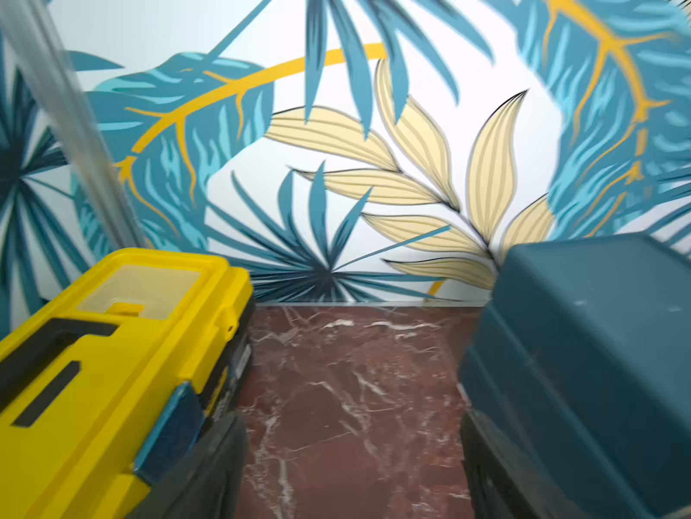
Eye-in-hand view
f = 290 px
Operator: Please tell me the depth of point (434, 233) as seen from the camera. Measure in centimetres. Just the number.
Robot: 50.1
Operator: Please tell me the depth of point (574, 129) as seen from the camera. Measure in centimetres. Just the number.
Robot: 41.5
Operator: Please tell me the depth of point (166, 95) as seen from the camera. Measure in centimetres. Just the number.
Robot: 37.2
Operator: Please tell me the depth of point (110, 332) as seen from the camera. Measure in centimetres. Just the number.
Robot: 26.4
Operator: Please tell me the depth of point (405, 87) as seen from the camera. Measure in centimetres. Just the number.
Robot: 37.7
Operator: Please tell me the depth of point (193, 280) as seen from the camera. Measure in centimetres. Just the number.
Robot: 32.0
